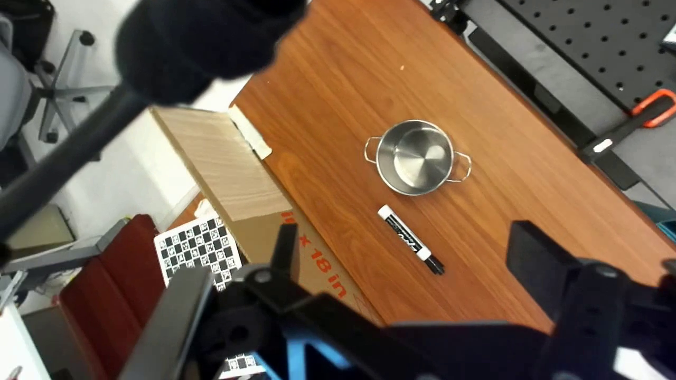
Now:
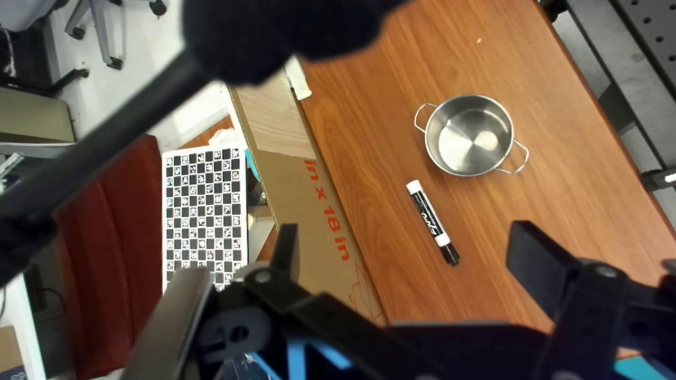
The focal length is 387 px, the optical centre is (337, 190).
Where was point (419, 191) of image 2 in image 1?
[390, 214]
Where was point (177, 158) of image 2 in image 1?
[168, 239]
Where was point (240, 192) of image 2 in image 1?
[233, 256]
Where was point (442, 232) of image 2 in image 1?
[422, 247]
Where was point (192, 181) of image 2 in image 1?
[187, 257]
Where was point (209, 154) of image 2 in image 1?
[196, 228]
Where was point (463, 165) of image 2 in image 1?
[420, 182]
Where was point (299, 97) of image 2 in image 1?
[261, 156]
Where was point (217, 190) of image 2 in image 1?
[212, 259]
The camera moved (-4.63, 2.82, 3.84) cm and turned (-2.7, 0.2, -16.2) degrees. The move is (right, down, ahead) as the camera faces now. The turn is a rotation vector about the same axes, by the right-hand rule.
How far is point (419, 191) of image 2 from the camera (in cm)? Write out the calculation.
Match in image 1: (390, 214)
Lens distortion: small
With the camera's turn undone = (390, 214) rotated by (2.7, -0.2, 16.2) degrees = (382, 210)
Shift in x = 382 - 419 = -37 px
Pixels from centre = 382 - 337 = 45 px
Depth = (focal length * move right - pixels from centre * move ahead) / shift = (387 * (-4.63) - 45 * 3.84) / (-37) = (-1791.81 - 172.8) / (-37) = -1964.61 / (-37) = 53.1 cm
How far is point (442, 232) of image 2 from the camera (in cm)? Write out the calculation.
Match in image 1: (422, 247)
Lens distortion: small
With the camera's turn undone = (422, 247) rotated by (2.7, -0.2, 16.2) degrees = (403, 250)
Shift in x = 403 - 442 = -39 px
Pixels from centre = 403 - 337 = 66 px
Depth = (focal length * move right - pixels from centre * move ahead) / shift = (387 * (-4.63) - 66 * 3.84) / (-39) = (-1791.81 - 253.44) / (-39) = -2045.25 / (-39) = 52.4 cm
